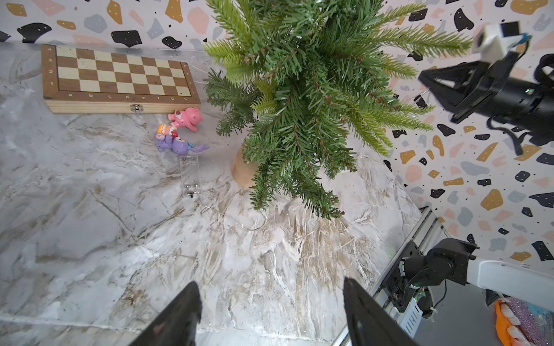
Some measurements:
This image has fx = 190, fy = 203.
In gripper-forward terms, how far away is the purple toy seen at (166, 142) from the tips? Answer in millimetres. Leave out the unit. 289
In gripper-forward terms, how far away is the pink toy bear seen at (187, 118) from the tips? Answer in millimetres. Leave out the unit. 355
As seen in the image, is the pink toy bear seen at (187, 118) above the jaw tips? yes
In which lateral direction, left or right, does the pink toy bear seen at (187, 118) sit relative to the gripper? left
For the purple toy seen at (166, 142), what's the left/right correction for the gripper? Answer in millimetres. 199 left
